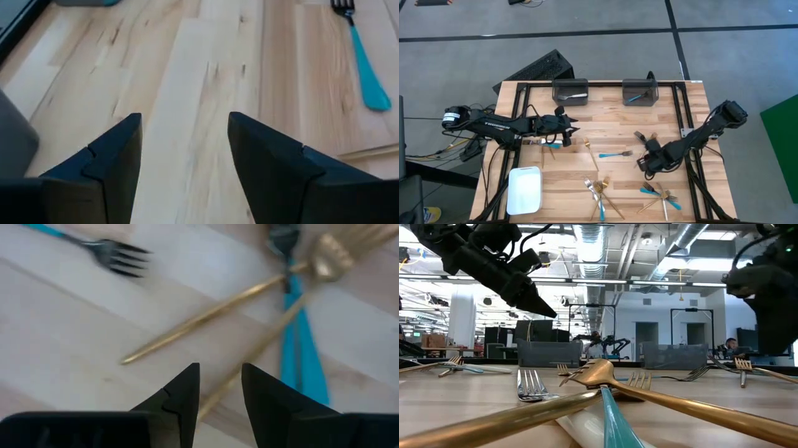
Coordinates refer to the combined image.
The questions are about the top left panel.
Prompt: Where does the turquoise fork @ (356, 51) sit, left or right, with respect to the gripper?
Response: It's right for the turquoise fork @ (356, 51).

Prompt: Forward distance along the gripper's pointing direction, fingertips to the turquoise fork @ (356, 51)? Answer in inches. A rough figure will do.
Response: Around 6 inches forward.

